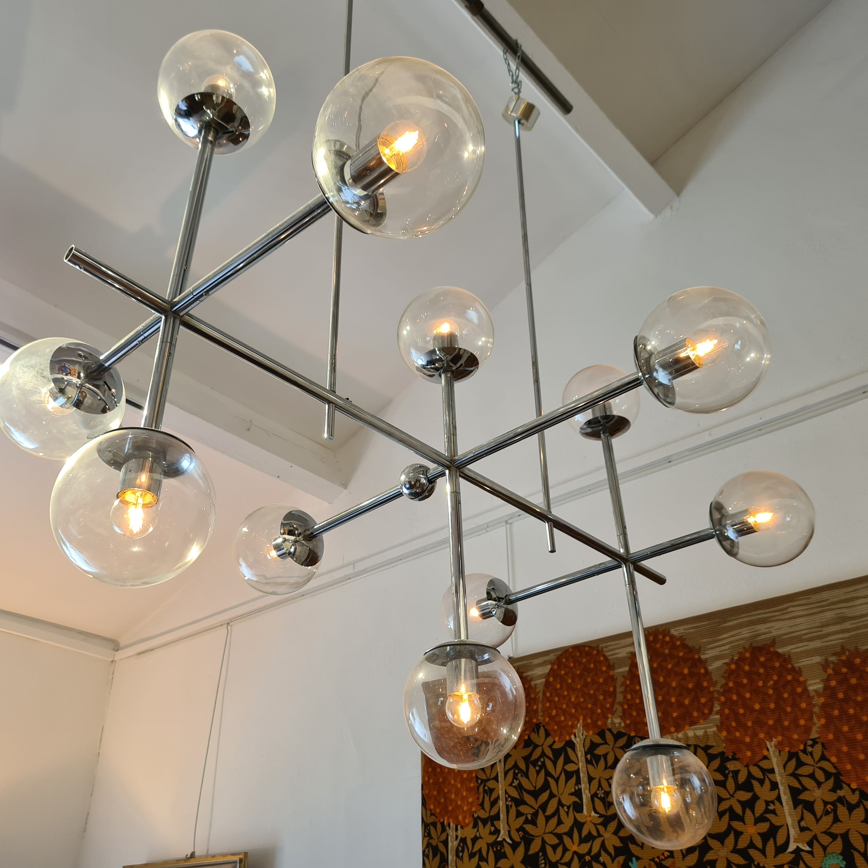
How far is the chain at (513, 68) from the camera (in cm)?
204.4
